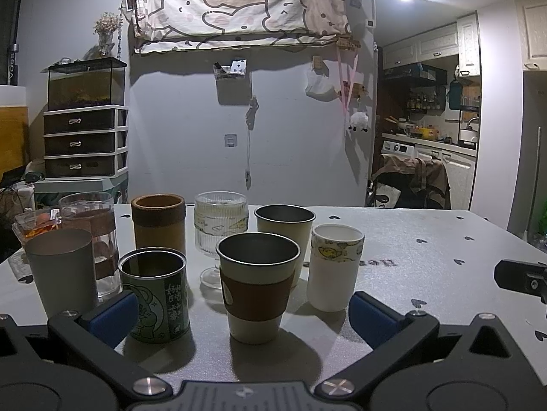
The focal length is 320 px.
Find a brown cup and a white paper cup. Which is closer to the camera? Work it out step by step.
Brown cup: pixel (159, 224), depth ≈ 39.6 cm
White paper cup: pixel (335, 267), depth ≈ 35.8 cm
Comparison: 35.8 < 39.6
Answer: white paper cup
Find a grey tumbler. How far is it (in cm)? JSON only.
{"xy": [62, 277], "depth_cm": 27.3}
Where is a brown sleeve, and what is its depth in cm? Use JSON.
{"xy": [257, 290], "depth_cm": 29.7}
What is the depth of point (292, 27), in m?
1.207
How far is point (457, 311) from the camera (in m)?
0.367
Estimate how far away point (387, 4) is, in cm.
189.2
